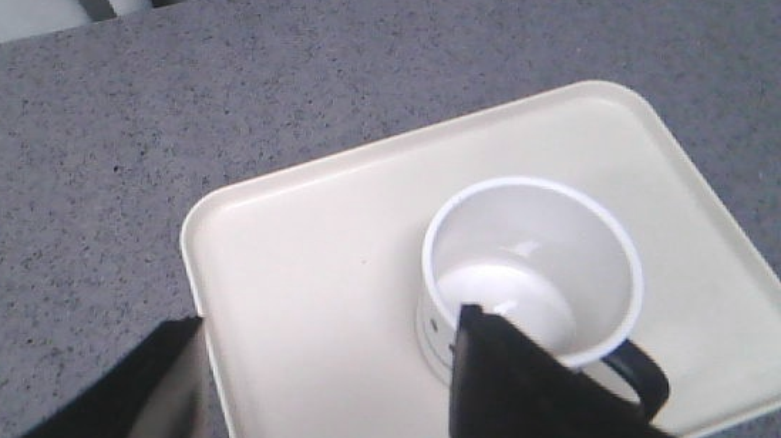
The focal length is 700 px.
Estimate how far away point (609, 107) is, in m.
0.454
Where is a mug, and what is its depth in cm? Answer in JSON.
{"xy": [522, 248], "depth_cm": 36.4}
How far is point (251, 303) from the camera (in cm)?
39.3
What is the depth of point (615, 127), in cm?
44.8
